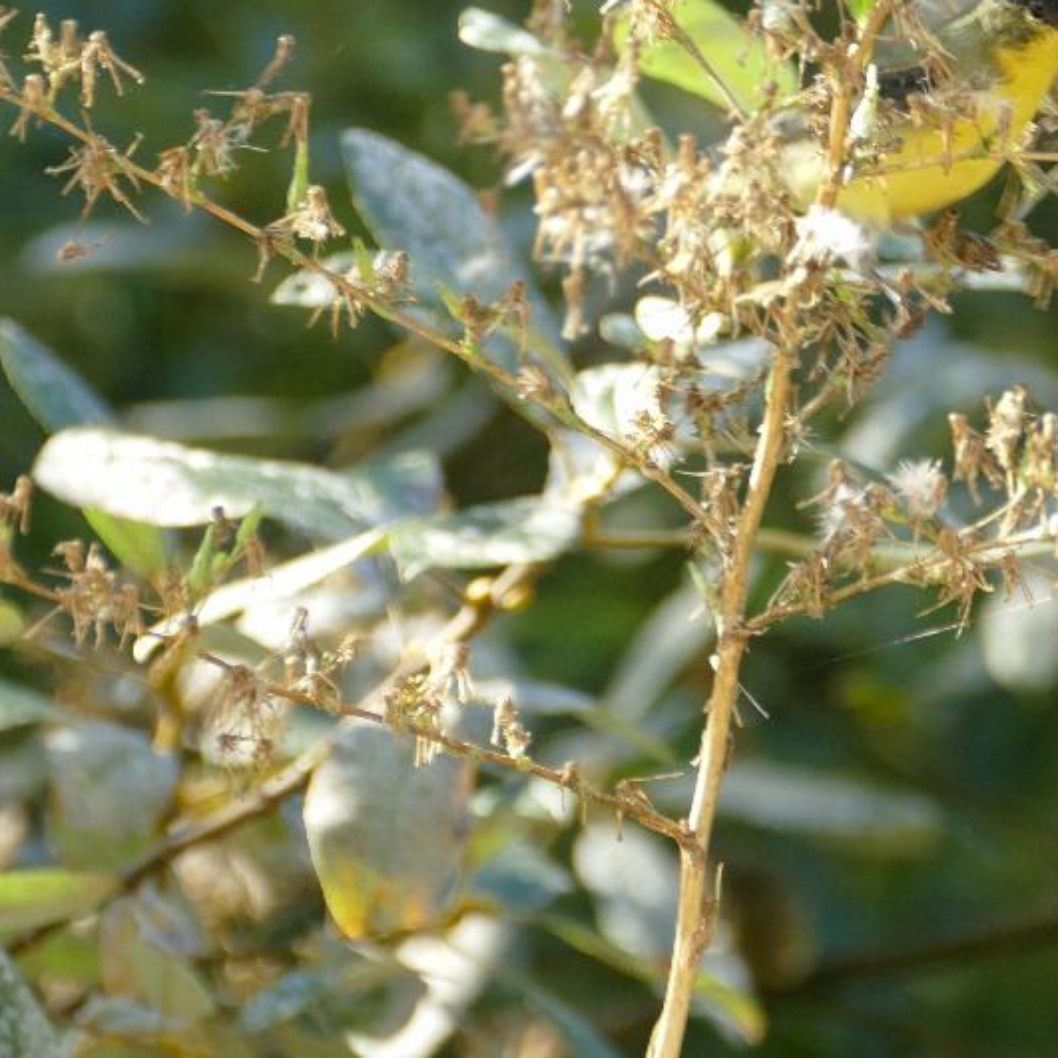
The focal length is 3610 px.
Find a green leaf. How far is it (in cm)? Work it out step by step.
Position in the image: (200, 485)
Opposite edges: (34, 463), (393, 513)
Size in pixels = √((393 - 34)² + (513 - 463)²) = 362 px
Actual size ≈ 8.5 cm
Depth = focal length × actual size / size in pixels = 3610 × 8.5 / 362 = 84.8 cm
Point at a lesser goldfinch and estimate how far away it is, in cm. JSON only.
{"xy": [975, 92], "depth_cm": 73.8}
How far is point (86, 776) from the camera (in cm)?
93.4
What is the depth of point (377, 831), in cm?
86.2
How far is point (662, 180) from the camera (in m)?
0.716
